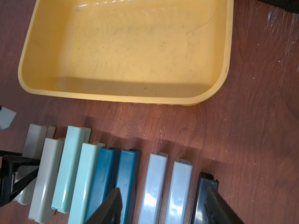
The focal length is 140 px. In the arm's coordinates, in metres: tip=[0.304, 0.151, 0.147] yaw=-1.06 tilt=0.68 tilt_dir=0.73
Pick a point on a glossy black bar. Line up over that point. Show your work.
Glossy black bar: at (200, 205)
Where the gripper would land: (178, 172)
Offset right in the picture ≈ 0.029 m
Offset up in the picture ≈ -0.038 m
Picture right, in the arm's axes = (cos(yaw), sin(yaw)) = (cos(-1.06), sin(-1.06)) = (0.489, -0.872)
Picture up, in the arm's axes = (-sin(yaw), cos(yaw)) = (0.872, 0.489)
Move = offset right × picture right + offset up × picture up = 0.029 × (0.489, -0.872) + (-0.038) × (0.872, 0.489) = (-0.019, -0.044) m
New position = tip + move = (0.304, 0.151) + (-0.019, -0.044) = (0.285, 0.107) m
Distance to move = √((-0.019)² + (-0.044)²) = 0.048 m
Lined up to begin with (within 0.02 m)? 0.048 ≥ 0.02, so no
